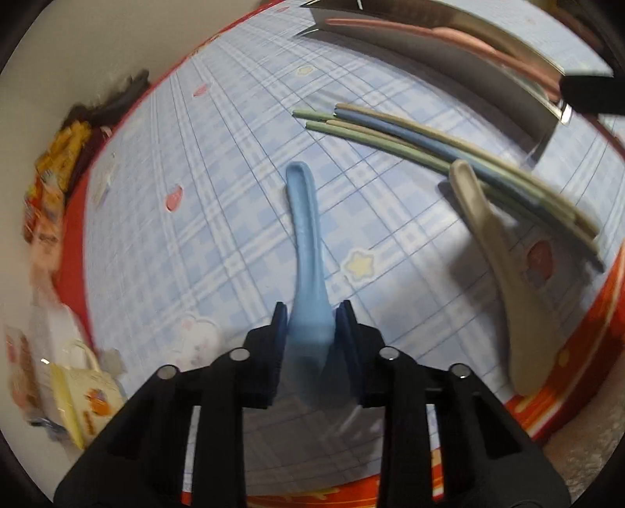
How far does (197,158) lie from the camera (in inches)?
7.69

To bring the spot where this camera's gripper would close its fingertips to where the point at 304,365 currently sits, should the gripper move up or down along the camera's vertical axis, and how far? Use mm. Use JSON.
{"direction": "down", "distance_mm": 32}

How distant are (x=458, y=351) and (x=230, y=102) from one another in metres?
0.281

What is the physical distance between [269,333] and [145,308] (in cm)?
16.5

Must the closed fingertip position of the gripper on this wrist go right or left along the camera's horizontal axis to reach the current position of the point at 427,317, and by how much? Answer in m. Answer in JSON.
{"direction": "right", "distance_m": 0.062}

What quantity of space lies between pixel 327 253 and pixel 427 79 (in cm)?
16.5

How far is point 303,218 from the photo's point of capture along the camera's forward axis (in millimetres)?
146

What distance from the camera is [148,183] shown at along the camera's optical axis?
0.217 meters

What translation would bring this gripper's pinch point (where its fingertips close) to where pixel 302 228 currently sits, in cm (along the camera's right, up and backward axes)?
(-0.6, 4.8, -1.4)

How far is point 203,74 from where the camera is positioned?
0.809 ft

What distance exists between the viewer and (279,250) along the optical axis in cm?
14.9

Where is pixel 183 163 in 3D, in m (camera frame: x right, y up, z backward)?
(-0.127, 0.085, -0.201)

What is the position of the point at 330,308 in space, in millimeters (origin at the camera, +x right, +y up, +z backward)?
(10, -32, -131)

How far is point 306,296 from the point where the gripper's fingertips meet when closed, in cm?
1.0

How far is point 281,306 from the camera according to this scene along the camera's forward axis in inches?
4.71

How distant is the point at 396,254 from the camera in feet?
0.416

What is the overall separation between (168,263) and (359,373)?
0.178 meters

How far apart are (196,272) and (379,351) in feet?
0.470

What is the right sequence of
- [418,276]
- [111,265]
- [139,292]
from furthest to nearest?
[111,265] → [139,292] → [418,276]

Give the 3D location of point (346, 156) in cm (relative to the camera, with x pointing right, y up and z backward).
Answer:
(2.2, 6.2, -14.9)

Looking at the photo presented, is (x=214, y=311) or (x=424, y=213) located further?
(x=214, y=311)

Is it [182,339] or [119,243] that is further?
[119,243]

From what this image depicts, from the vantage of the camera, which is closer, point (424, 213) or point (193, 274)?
point (424, 213)

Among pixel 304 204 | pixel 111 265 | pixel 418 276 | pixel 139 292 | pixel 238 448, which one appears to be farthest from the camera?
pixel 111 265

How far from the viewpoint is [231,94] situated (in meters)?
0.207

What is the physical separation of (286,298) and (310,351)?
0.113ft

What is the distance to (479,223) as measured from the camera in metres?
0.109
